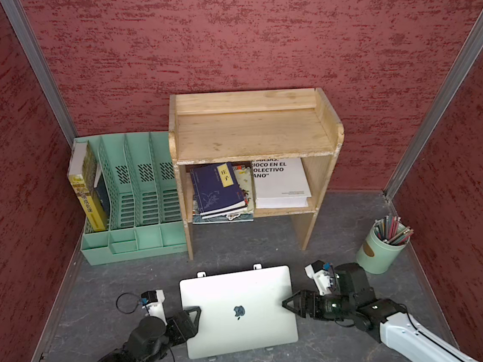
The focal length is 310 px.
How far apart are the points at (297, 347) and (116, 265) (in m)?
0.621
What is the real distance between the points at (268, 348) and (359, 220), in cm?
59.9
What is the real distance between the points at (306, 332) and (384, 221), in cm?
41.3
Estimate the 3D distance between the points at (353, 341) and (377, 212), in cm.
53.1
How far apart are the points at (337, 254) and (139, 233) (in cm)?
67.5
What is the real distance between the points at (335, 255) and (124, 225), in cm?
76.1
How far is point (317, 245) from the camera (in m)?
1.073
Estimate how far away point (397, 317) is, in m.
0.588
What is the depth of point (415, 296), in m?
0.959
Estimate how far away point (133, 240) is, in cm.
100.3
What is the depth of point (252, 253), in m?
1.046
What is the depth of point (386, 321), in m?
0.584
